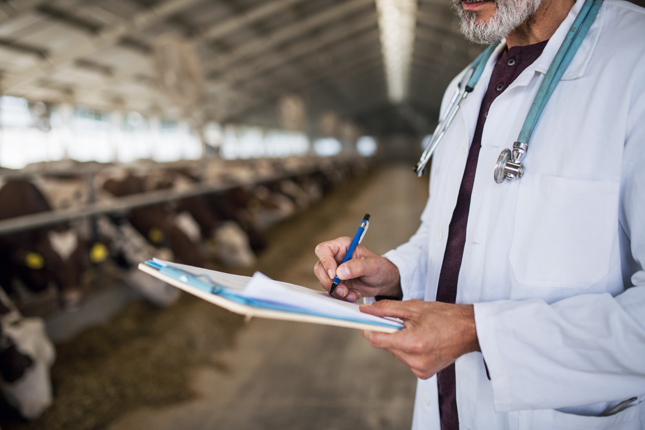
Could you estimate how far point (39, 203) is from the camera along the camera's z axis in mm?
3445

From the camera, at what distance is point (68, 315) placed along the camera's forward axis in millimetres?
3123

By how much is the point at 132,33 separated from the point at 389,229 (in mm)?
8443

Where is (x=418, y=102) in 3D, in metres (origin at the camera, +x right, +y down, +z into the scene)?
(8.24, -9.65, 36.62)

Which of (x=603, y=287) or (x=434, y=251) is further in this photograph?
(x=434, y=251)

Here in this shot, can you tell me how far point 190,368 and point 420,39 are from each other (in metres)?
17.9

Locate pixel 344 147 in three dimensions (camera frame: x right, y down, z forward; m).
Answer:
(1.43, -4.42, 28.05)

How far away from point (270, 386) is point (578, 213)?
7.61 ft

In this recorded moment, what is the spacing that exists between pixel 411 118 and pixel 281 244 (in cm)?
3546

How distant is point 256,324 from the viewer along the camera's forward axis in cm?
355

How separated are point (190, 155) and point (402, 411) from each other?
2002cm

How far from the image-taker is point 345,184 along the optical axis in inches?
680

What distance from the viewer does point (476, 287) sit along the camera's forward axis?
94 cm

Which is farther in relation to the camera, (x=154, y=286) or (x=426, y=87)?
(x=426, y=87)

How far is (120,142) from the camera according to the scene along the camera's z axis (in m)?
16.4

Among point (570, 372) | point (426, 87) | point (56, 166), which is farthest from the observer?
point (426, 87)

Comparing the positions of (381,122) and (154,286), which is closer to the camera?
(154,286)

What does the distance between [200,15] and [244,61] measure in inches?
158

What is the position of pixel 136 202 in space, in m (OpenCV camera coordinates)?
(-1.82, -0.12, 4.16)

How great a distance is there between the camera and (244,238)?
5.62m

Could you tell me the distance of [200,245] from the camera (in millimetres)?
4340

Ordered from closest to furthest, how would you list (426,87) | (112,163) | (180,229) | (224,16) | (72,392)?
1. (72,392)
2. (180,229)
3. (112,163)
4. (224,16)
5. (426,87)

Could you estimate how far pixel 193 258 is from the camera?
4.12m
